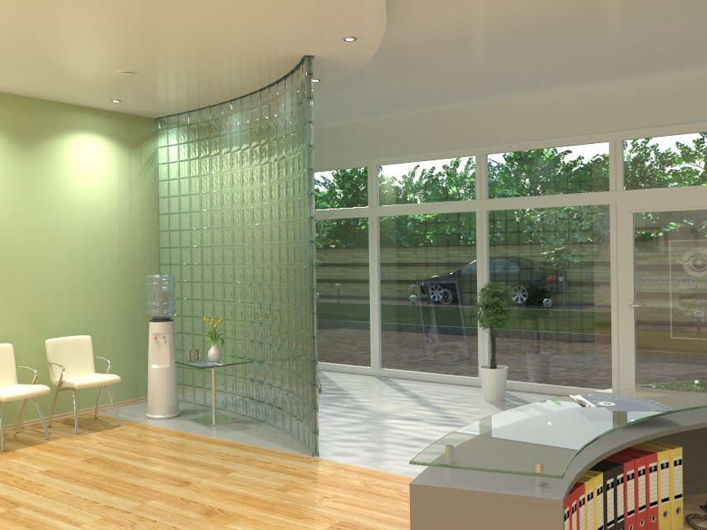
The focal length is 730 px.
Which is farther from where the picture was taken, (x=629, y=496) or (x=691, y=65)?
(x=691, y=65)

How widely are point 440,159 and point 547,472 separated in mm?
7826

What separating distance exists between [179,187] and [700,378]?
19.9ft

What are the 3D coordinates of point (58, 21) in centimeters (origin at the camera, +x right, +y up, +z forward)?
(-206, 170, 502)

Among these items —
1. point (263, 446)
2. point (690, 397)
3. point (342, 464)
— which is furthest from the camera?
point (263, 446)

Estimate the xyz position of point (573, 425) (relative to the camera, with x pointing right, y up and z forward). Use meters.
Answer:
(0.70, -0.51, 2.32)

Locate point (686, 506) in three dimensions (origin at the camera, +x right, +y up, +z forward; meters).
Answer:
(1.27, -0.92, 2.79)

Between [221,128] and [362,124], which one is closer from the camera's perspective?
[221,128]

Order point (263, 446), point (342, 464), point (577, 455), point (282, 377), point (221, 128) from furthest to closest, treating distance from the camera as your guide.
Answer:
point (221, 128) > point (282, 377) > point (263, 446) > point (342, 464) > point (577, 455)

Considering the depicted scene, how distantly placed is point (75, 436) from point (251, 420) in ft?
5.55

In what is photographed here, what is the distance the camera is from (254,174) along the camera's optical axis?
24.2ft

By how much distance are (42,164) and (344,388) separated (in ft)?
14.3

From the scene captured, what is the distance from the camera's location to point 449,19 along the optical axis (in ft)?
18.4

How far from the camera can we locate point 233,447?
6.40m

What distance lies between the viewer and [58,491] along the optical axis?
527cm

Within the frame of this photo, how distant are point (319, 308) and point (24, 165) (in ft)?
15.4

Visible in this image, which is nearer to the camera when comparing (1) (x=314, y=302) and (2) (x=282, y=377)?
(1) (x=314, y=302)

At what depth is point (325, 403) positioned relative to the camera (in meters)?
8.23

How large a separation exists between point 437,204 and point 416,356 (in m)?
2.04

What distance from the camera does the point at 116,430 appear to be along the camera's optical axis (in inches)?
279

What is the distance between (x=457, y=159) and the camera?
365 inches

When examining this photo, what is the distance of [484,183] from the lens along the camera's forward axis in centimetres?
903

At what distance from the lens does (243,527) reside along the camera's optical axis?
14.8 ft
